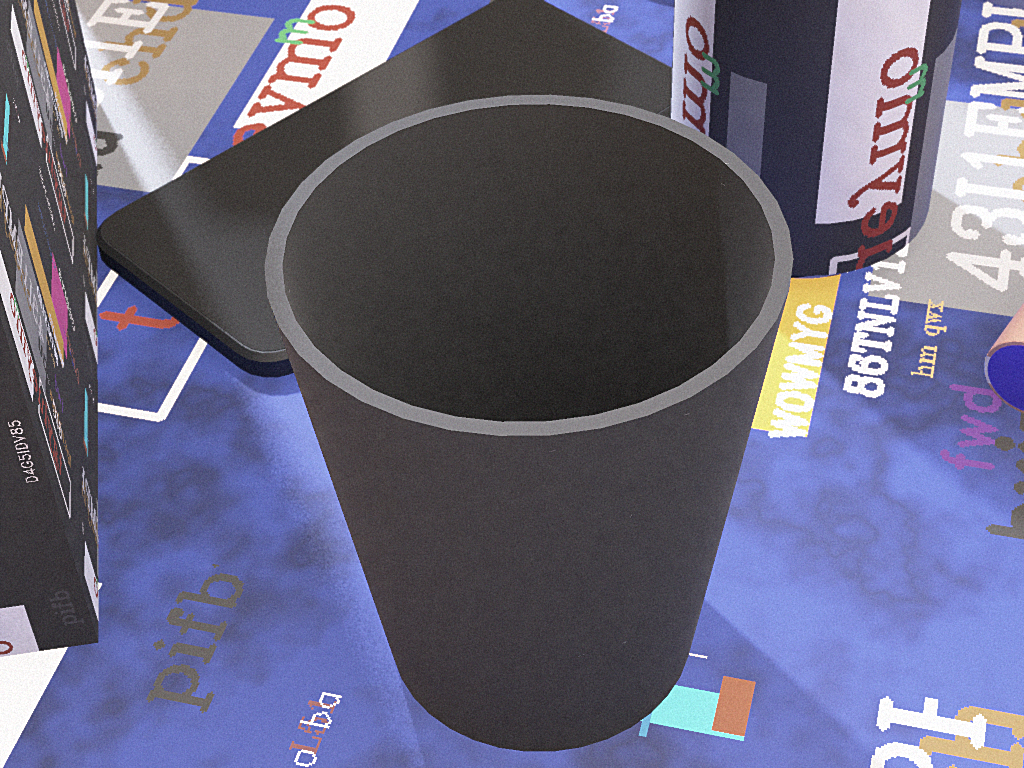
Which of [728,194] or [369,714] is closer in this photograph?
[728,194]

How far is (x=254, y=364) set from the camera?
43.3 cm

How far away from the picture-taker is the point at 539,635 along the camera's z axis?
325 mm

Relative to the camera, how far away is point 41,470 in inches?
13.58

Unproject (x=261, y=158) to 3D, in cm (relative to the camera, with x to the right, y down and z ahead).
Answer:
(-6.6, -5.9, 48.6)

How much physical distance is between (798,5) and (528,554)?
154 millimetres

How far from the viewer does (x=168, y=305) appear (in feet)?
1.477

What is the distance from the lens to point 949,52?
1.393ft

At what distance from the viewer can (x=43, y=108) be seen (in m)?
0.409

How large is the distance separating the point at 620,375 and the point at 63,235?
132mm

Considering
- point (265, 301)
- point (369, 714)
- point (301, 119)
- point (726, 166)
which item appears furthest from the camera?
point (301, 119)

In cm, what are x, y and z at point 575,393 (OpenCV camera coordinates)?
(1.3, 0.2, 37.9)

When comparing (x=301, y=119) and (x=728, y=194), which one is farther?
(x=301, y=119)

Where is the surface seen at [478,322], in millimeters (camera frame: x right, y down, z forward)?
(-7, -12, 367)

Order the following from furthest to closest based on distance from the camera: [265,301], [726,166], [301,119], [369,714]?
[301,119] > [265,301] > [369,714] > [726,166]

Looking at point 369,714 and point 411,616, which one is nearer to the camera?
point 411,616

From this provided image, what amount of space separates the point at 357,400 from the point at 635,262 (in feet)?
0.283

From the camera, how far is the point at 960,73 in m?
0.517

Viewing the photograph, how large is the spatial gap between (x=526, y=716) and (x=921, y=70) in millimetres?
174

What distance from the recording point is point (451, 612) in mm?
325

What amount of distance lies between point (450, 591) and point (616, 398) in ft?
0.236

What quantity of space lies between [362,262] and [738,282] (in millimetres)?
69

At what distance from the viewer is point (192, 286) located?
450 mm
